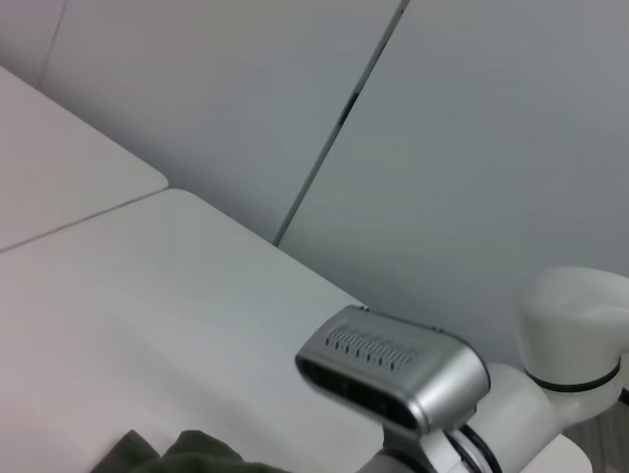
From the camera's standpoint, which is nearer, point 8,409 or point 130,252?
point 8,409

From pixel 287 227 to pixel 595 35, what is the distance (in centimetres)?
40.8

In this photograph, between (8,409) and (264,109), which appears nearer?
(8,409)

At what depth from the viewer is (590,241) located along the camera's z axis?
755mm

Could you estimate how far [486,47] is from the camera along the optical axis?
722 mm

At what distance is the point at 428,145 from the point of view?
0.770 metres

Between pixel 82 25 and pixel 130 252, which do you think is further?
pixel 82 25

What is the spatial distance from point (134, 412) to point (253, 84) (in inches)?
18.10

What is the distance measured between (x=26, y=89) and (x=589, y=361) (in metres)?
0.759

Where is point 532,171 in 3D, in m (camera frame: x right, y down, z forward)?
(0.243, -0.072, 0.747)

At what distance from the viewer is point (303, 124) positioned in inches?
31.82

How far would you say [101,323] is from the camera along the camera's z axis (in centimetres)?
54.8

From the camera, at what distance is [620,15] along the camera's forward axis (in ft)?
2.223

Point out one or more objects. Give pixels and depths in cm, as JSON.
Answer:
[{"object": "wall", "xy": [492, 146], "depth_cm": 75.0}]

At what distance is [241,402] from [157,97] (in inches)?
18.34

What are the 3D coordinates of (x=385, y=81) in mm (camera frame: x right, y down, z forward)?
(81, -178, 764)

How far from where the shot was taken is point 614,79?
0.697m

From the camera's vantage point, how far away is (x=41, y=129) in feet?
2.588
